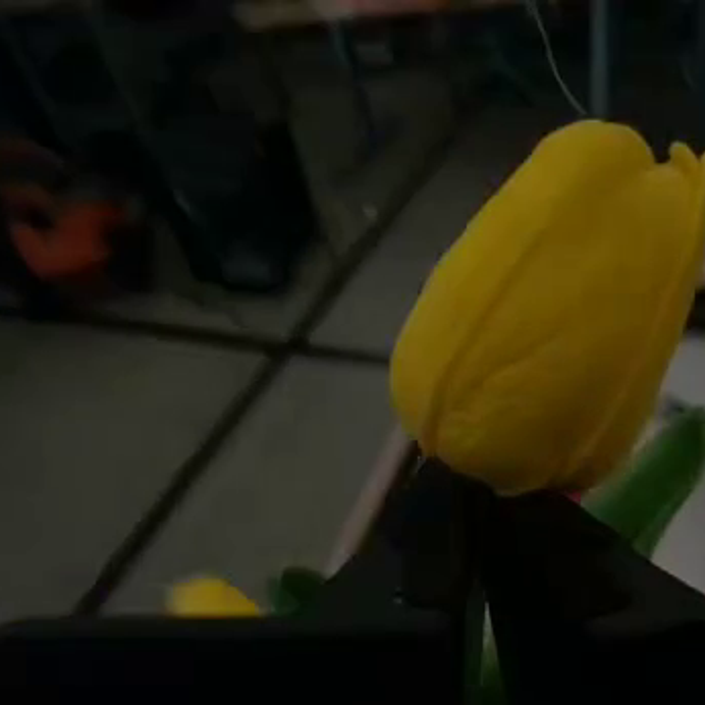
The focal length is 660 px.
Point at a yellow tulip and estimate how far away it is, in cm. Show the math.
Location: (559, 306)
Edges: (483, 481), (623, 124)
Apparent span = sqrt((623 - 483)^2 + (481 - 124)^2) = 383 px
Actual span: about 5.2 cm
Distance from the camera = focal length * actual span / apparent span = 660 * 5.2 / 383 = 9.0 cm
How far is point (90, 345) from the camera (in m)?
2.547
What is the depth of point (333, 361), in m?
2.227
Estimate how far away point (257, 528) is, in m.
1.766
